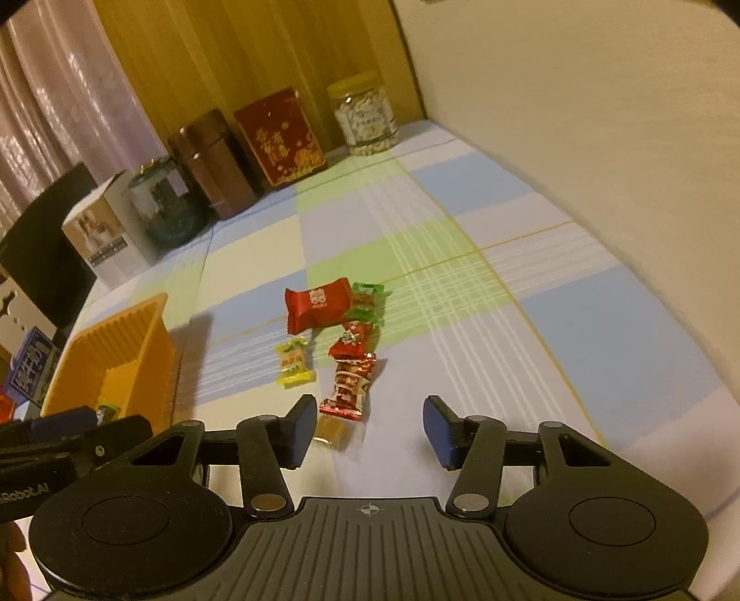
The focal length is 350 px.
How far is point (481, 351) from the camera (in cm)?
25.1
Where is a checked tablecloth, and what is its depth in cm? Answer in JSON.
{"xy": [463, 239], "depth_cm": 34.1}
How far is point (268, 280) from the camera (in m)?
0.40
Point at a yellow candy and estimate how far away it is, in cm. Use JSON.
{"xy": [292, 362], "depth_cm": 29.0}
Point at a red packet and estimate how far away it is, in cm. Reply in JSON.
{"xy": [317, 304], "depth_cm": 30.4}
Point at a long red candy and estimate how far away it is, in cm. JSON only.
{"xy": [349, 384], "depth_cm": 25.3}
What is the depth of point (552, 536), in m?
0.04
